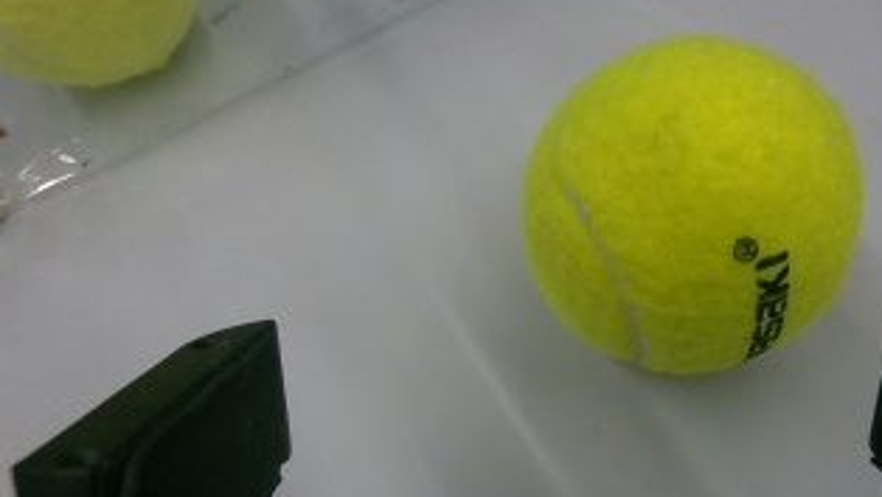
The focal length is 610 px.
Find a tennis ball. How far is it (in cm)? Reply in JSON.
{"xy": [695, 175], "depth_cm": 9.4}
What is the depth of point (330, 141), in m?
0.175
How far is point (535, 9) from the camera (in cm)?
19.0
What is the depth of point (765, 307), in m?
0.100
